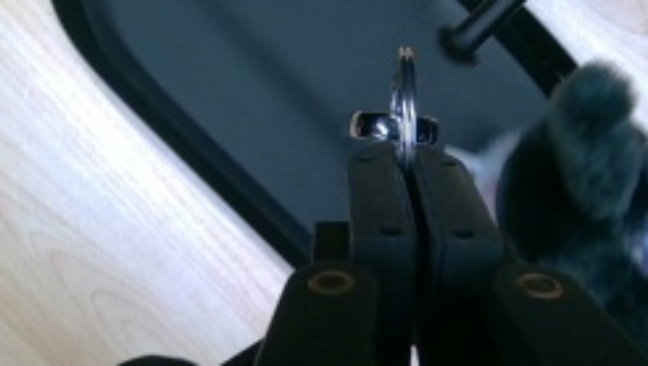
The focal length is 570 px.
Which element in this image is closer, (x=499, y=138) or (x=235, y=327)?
(x=499, y=138)

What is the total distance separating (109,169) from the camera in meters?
0.295

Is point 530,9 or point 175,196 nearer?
point 530,9

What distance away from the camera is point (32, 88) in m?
0.294

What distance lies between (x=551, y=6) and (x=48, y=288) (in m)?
0.291

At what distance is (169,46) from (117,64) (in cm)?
2.8

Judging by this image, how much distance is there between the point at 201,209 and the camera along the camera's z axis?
29.3 centimetres

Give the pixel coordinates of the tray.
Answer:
(233, 17)

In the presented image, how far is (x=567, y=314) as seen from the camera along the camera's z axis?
0.216 feet

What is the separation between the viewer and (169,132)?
0.950ft

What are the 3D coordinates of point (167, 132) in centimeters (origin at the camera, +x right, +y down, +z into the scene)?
(-7.8, -2.5, 29.0)

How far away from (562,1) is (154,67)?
0.663ft

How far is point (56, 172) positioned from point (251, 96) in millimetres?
108

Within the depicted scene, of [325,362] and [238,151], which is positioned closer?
[325,362]

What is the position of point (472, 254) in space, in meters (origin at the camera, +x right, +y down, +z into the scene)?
(0.020, 0.009, 0.075)

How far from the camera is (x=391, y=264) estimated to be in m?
0.077

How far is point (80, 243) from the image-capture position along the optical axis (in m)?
0.300

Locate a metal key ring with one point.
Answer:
(401, 96)

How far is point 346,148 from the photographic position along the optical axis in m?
0.282
